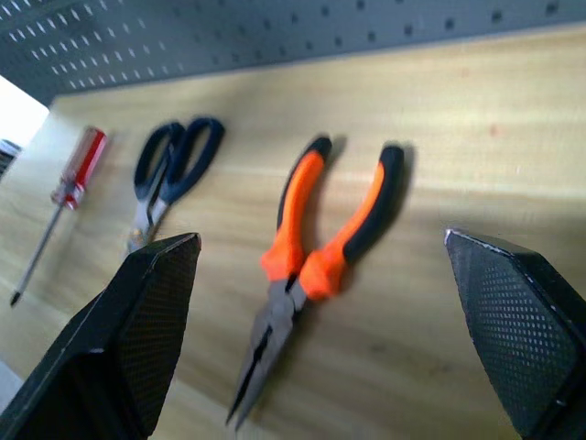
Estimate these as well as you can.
The estimated depth of the red-handled screwdriver at <79, 169> from the camera is 36cm.
In camera coordinates, the pliers at <320, 272> has a depth of 17cm.
Along the camera's viewing axis, pixel <387, 395> is 15cm out.
Looking through the camera, pixel <45, 300> is about 32cm away.
The estimated distance from the pliers at <320, 272> to pixel <387, 395> is 6cm.
Between pixel <227, 162> and pixel <568, 210>, the one lying at greater depth is pixel <227, 162>.
The camera sees pixel <325, 253> at a depth of 18cm.
